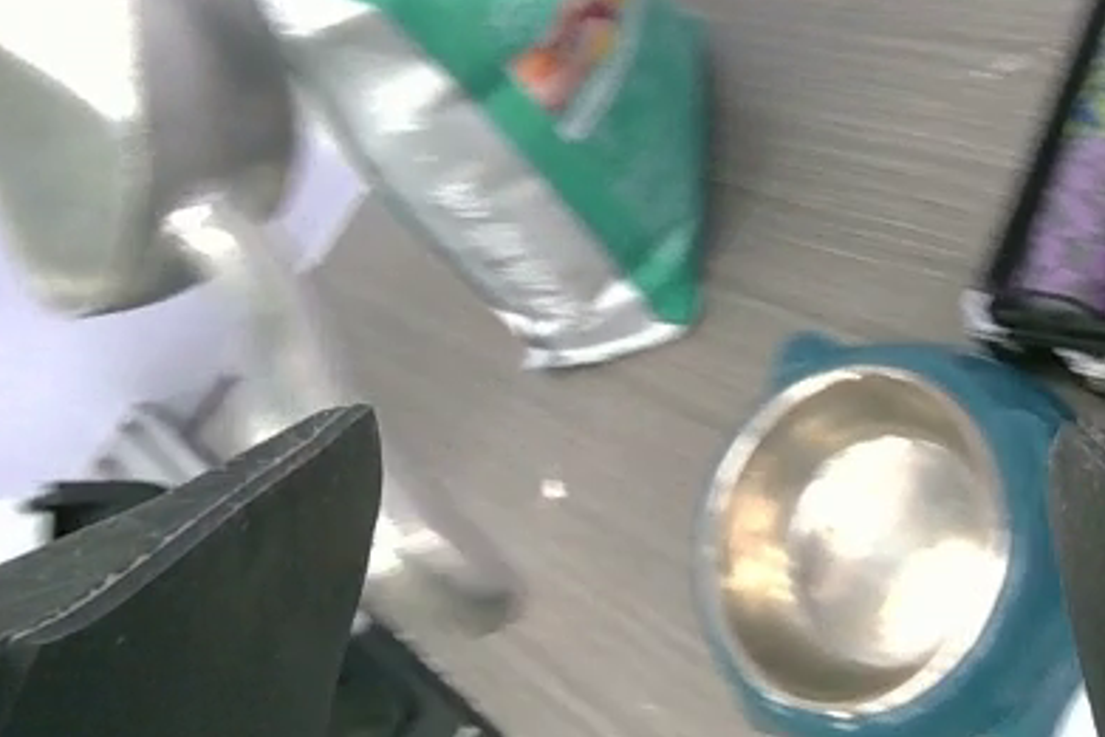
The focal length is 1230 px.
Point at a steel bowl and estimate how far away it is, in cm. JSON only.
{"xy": [857, 529], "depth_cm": 44.7}
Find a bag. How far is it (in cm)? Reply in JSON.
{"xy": [498, 40], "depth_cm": 47.6}
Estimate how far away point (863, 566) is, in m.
0.44
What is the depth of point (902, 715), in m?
0.38
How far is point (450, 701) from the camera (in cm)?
56.3
